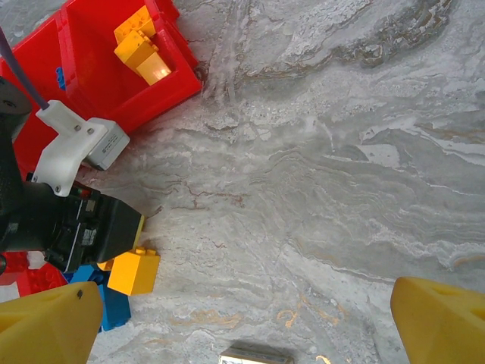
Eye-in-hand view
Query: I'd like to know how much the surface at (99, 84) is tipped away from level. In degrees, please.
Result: 90°
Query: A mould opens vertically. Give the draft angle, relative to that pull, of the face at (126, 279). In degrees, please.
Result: 88°
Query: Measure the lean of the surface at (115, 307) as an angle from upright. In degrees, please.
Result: 3°
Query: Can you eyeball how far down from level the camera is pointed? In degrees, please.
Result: 63°
